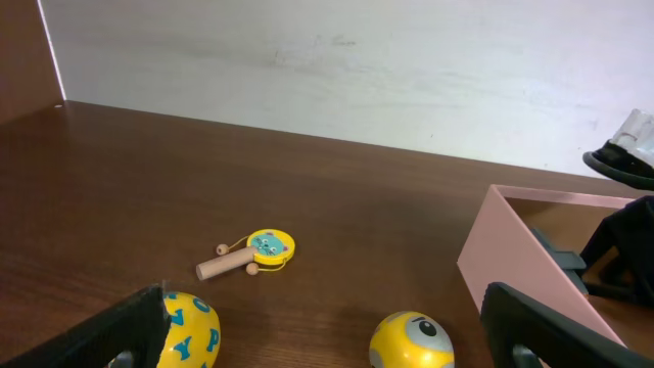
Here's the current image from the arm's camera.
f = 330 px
**Left or right: which lateral move takes the gripper away from the yellow one-eyed egg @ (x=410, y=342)?
Options: right | left**
left

**If the robot picked up the wooden handle, would it need to carry it left or right to reach the yellow one-eyed egg?
Options: right | left**
right

**The direction from the wooden handle to the yellow one-eyed egg in the image: down or up?
Options: up | down**
down

**Moving 40 cm along the pointing direction, do the gripper's fingertips overshoot the wooden handle?
Options: Yes | No**
Yes

